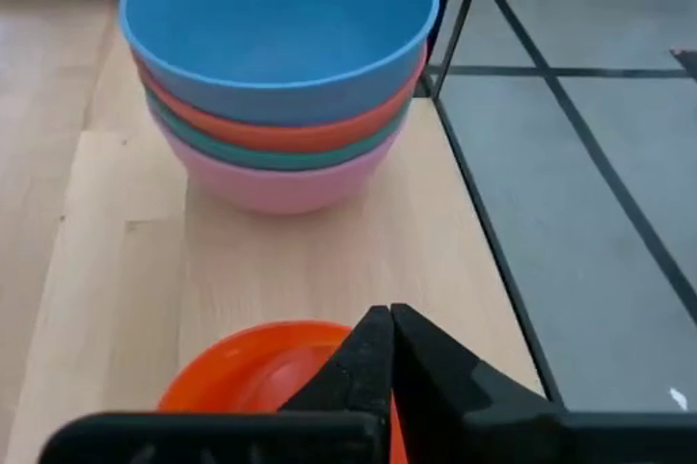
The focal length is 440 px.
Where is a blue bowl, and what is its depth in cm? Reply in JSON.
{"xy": [292, 63], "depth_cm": 26.6}
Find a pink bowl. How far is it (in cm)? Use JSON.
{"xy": [274, 191], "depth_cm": 22.6}
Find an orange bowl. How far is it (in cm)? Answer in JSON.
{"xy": [267, 137], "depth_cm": 18.9}
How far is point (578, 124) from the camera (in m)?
1.804
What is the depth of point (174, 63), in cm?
23.3
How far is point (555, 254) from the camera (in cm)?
142.9
